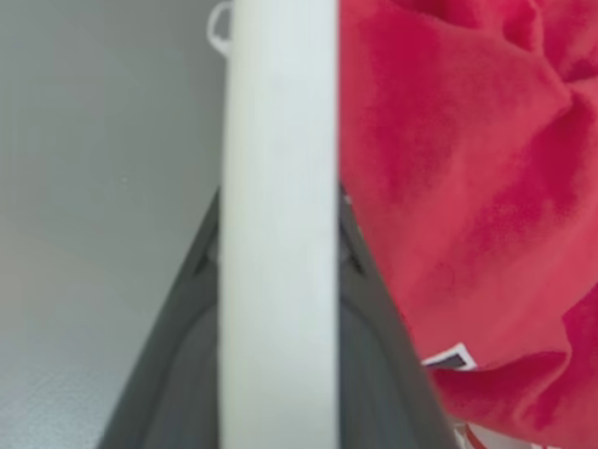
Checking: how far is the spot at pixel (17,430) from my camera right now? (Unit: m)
0.238 m, roughly.

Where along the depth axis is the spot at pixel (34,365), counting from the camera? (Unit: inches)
It's roughly 9.3 in from the lens.

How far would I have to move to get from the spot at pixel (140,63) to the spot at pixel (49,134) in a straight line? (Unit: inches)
roughly 1.8 in

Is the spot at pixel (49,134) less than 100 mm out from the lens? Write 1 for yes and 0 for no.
0

